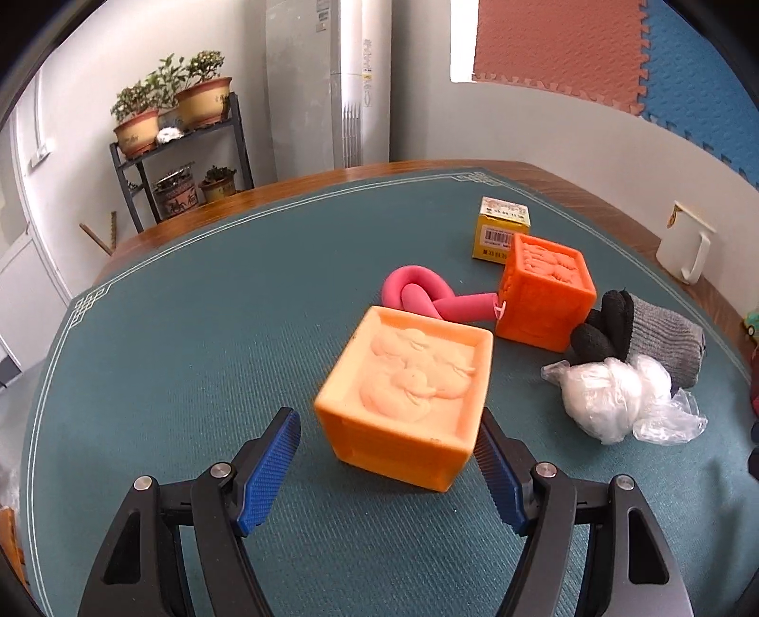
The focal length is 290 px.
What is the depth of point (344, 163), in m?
0.988
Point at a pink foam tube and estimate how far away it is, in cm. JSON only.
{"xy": [417, 290], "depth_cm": 18.0}
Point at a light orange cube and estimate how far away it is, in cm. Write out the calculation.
Location: (399, 403)
Opposite edges: (328, 377), (481, 415)
Apparent size = sqrt((481 - 328)^2 + (415 - 377)^2) = 158 px
True size: about 5.4 cm
Distance from the camera = focal length * true size / apparent size = 290 * 5.4 / 158 = 9.9 cm
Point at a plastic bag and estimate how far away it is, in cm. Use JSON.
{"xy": [610, 397], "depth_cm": 11.0}
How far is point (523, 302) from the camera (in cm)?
15.7
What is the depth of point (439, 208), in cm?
33.5
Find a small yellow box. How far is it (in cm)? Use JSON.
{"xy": [502, 219], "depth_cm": 21.3}
